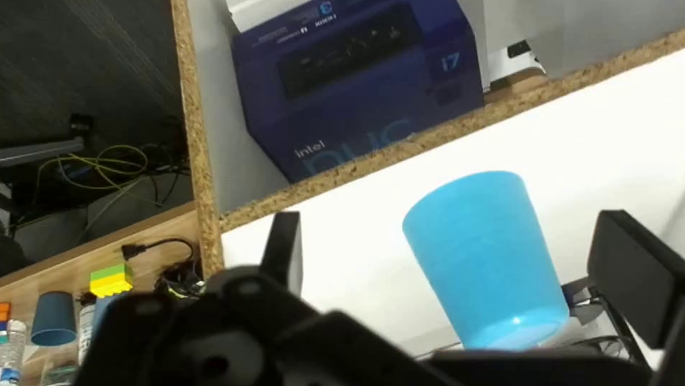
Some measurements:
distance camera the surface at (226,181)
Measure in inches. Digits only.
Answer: 13
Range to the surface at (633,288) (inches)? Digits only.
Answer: 5
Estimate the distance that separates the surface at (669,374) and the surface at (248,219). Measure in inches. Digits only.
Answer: 9
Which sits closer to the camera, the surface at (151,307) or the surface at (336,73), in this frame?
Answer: surface at (151,307)
